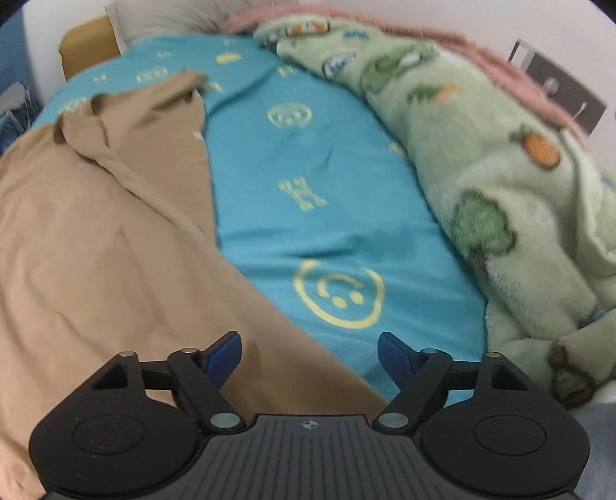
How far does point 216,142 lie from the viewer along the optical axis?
334 mm

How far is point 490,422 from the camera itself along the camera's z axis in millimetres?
51

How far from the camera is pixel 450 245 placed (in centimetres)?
28.8

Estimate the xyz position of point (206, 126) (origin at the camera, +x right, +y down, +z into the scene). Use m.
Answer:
(-0.147, -0.201, 0.352)

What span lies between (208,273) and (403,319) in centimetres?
16.3

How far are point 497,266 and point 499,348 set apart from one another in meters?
0.075

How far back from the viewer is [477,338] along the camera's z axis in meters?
0.232

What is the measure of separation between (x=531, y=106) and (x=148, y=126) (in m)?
0.521

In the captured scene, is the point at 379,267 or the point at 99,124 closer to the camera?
the point at 379,267

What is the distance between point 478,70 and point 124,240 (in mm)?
501

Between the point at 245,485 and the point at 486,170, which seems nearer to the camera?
the point at 245,485

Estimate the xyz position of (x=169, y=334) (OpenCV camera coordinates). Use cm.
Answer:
(-9.8, 4.6, 18.1)

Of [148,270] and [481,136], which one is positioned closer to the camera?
[148,270]

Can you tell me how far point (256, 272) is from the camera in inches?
9.05

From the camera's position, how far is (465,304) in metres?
0.248

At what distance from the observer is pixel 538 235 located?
0.622ft

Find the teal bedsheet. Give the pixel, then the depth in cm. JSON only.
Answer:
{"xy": [308, 215], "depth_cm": 27.7}

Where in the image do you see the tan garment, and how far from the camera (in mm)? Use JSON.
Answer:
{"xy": [89, 246], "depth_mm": 209}

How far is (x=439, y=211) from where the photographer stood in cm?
28.7
